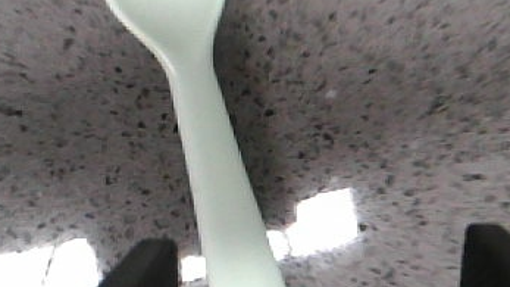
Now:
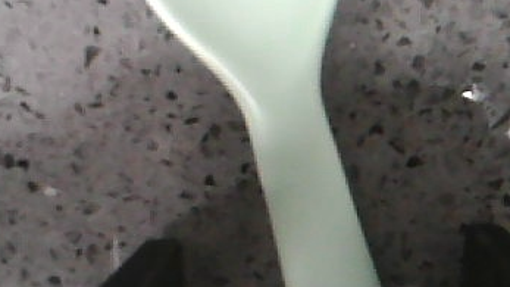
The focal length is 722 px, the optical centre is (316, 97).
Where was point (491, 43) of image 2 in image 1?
[312, 40]
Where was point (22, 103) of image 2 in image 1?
[21, 73]
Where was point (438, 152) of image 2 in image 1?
[284, 106]
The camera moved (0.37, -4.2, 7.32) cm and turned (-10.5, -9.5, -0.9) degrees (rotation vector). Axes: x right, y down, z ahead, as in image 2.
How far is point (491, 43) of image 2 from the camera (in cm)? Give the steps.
Same point in image 1: (312, 40)
Lens distortion: small
Without the rotation = (312, 40) rotated by (10.5, 9.5, 0.9) degrees = (437, -98)
Parallax in y = -98 - 43 = -141 px
Pixels from centre = -98 - 97 = -195 px
Depth = (focal length * move down - pixels from centre * move ahead) / parallax = (722 * (-4.2) - (-195) * 7.32) / (-141) = (-3032.4 - (-1427.4)) / (-141) = -1605 / (-141) = 11.4 cm
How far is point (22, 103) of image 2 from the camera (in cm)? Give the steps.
Same point in image 1: (21, 73)
Lens distortion: small
Without the rotation = (21, 73) rotated by (10.5, 9.5, 0.9) degrees = (150, -61)
Parallax in y = -61 - 103 = -164 px
Pixels from centre = -61 - 97 = -158 px
Depth = (focal length * move down - pixels from centre * move ahead) / parallax = (722 * (-4.2) - (-158) * 7.32) / (-164) = (-3032.4 - (-1156.56)) / (-164) = -1875.84 / (-164) = 11.4 cm
